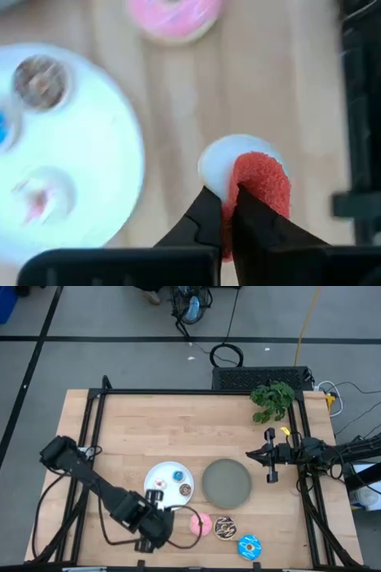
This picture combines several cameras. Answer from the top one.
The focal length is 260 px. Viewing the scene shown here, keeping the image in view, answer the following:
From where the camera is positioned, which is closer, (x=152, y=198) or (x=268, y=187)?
(x=268, y=187)

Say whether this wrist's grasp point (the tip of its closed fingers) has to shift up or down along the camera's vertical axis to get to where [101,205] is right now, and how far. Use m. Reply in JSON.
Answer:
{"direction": "down", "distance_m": 0.041}

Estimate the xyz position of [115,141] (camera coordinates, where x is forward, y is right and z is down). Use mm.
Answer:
(247, -72, -2)

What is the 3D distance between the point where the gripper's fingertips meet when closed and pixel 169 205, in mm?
163

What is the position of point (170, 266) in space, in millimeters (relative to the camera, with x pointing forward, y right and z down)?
(35, -3, 17)

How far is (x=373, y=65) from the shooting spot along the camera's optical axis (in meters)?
0.248

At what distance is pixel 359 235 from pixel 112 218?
0.256 meters

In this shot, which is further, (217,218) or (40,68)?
(40,68)

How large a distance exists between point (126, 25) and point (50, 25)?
0.072 metres

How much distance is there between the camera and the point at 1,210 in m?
0.248

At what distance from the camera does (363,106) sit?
255mm

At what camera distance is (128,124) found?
0.239 m

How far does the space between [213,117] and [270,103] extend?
59mm

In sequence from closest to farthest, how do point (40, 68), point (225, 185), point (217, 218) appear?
1. point (217, 218)
2. point (225, 185)
3. point (40, 68)

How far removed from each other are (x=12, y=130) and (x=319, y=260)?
0.275 m

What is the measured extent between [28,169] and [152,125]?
0.415 feet

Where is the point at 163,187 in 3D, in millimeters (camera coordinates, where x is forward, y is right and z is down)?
(260, -28, 45)

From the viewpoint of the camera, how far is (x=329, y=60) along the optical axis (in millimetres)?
250

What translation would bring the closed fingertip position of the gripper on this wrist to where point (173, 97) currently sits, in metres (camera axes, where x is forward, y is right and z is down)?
(0.144, -0.029, -0.065)

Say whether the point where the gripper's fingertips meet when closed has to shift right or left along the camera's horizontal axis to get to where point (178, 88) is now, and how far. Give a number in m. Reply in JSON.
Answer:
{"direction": "left", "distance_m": 0.024}

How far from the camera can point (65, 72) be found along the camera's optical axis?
23.4cm

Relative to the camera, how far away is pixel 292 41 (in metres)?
0.249

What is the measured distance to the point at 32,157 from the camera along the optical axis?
25.1 centimetres

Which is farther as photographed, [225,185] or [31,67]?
[31,67]

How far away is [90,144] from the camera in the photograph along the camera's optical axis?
0.817ft

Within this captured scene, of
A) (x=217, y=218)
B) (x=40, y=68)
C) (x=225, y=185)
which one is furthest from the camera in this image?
(x=40, y=68)

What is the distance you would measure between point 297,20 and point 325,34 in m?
0.032
